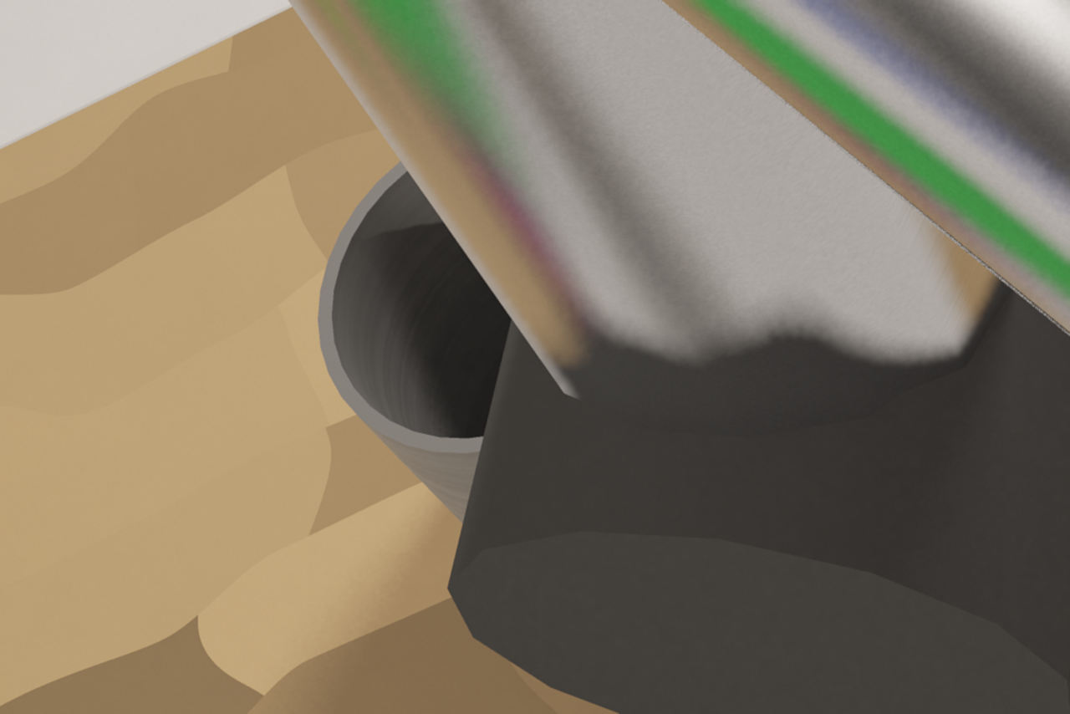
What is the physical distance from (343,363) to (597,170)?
0.798 ft

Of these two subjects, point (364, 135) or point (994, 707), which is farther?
point (364, 135)

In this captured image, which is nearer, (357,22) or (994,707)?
(357,22)

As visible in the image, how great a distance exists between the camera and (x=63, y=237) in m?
0.832

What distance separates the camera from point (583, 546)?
0.520 m

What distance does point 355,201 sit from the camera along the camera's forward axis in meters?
0.804

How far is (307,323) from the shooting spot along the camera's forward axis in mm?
794

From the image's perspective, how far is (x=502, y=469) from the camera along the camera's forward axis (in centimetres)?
53.6

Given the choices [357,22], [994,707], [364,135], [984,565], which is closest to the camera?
[357,22]

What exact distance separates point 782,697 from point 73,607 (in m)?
0.261

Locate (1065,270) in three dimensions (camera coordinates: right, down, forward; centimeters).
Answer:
(4.8, -0.8, 31.6)

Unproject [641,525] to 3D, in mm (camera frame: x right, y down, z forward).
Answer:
(15, 24, 511)

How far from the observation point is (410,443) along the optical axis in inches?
26.12

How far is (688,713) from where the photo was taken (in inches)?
22.97

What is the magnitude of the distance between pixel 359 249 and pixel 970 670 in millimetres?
201

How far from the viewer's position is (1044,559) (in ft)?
1.722

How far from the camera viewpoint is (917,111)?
31.0 cm

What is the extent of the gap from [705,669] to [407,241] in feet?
0.559

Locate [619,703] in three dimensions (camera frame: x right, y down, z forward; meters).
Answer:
(0.014, 0.058, 0.587)

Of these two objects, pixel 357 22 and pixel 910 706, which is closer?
pixel 357 22

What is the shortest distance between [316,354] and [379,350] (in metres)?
0.087

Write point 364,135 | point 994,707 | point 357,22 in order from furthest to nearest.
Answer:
point 364,135 > point 994,707 > point 357,22

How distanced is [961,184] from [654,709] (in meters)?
0.280
